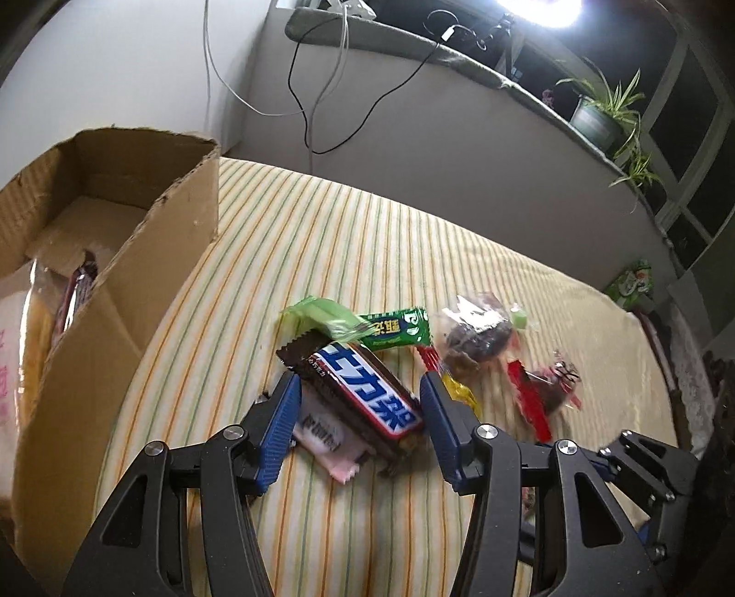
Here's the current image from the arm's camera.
Q1. Does pixel (282,521) appear closer to the camera than pixel (499,85) in this picture? True or false?
A1. True

Q2. Estimate the true distance between pixel (303,366) and pixel (288,455). Use cm.
A2. It comes to 4.0 centimeters.

Q3. I'm checking: the striped cloth at pixel (321,239) further than 40 centimeters from the camera? True or false?
A3. False

Q4. Does this frame include the red-edged bag? True or false?
A4. True

Q5. Point to the pale pink wrapper.
A5. (329,443)

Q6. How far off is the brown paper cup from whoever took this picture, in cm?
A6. I can't find the brown paper cup in this picture.

Q7. Looking at this photo, what's the depth of the green bar wrapper at pixel (397,329), in cm?
A7. Close to 14.4 centimeters.

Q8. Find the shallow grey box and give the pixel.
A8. The camera can't see the shallow grey box from here.

